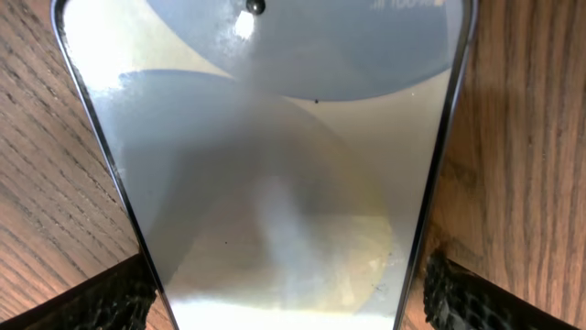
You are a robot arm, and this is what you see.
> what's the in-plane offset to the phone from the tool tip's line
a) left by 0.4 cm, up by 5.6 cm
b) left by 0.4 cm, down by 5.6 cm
a)
